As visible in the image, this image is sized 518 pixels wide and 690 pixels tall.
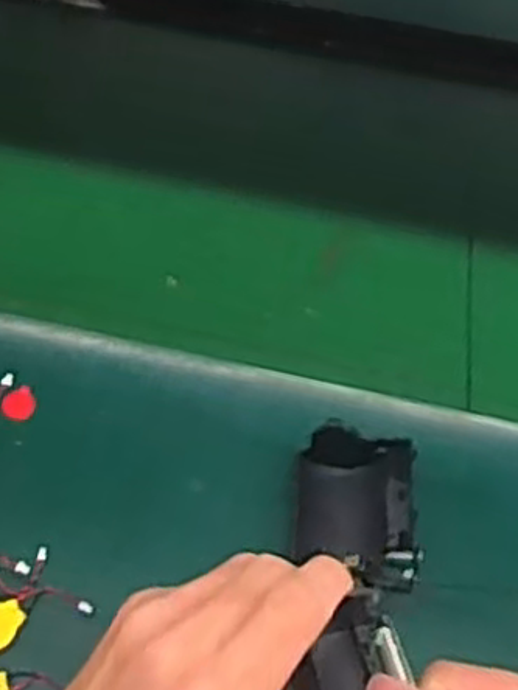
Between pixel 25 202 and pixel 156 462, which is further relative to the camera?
pixel 25 202

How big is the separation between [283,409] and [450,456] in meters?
0.08

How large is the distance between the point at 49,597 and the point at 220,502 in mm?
91

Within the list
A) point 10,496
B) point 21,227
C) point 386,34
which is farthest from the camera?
point 386,34

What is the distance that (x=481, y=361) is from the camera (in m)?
0.57

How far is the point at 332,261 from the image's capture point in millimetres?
600

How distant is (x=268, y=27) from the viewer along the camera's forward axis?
2.355ft

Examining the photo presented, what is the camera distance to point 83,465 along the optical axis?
494 millimetres

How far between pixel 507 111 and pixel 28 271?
39.0 cm

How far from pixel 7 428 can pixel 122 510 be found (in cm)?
7.1

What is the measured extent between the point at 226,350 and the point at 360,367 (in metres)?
0.07

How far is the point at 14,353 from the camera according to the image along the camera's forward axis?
1.673ft

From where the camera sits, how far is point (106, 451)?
0.50 m

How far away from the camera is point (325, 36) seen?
0.71 metres

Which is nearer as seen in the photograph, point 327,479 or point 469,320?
point 327,479

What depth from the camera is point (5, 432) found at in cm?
49.4

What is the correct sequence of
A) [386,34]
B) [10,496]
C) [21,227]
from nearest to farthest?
1. [10,496]
2. [21,227]
3. [386,34]

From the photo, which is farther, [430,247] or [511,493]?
[430,247]

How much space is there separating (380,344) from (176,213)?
0.464ft

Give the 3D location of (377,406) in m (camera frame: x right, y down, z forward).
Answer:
(0.058, 0.030, 0.519)

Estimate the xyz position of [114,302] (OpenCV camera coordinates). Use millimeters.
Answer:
(-81, -24, 554)

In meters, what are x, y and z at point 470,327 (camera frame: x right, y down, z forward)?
(0.118, -0.011, 0.582)

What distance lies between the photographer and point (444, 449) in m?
0.51
